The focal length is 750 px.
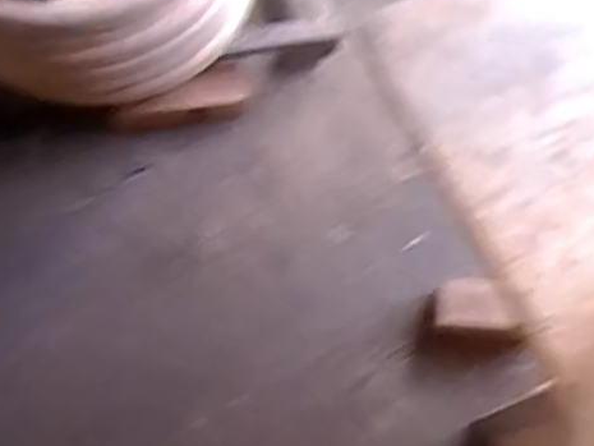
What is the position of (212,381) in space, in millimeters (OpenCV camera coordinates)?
(-160, 305, 1483)

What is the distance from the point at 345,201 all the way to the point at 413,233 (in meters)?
0.158

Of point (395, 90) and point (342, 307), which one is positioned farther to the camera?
point (342, 307)

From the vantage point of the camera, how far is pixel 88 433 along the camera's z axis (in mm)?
1450

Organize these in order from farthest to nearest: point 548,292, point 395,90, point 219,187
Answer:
point 219,187, point 395,90, point 548,292

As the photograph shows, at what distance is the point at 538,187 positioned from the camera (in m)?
0.752

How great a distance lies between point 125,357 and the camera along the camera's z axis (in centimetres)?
149.2

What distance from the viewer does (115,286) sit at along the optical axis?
150.4 centimetres

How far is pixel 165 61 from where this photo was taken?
4.659 feet

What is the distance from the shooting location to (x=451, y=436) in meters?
1.385

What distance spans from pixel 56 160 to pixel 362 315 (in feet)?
2.288

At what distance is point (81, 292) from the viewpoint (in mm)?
1502

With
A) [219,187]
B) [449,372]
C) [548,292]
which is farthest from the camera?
[219,187]

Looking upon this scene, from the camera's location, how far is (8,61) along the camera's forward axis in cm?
141.6

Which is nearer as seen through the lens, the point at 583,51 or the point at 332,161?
the point at 583,51

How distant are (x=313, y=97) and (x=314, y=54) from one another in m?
0.101

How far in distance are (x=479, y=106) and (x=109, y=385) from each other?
38.94 inches

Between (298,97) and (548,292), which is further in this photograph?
(298,97)

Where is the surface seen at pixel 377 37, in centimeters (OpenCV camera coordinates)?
(8.7, -20.0, 79.6)

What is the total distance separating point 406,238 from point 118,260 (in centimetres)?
57.7

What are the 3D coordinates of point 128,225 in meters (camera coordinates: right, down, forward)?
(-0.335, 0.003, 1.532)

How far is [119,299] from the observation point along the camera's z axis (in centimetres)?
150.4

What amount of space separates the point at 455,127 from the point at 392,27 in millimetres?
132
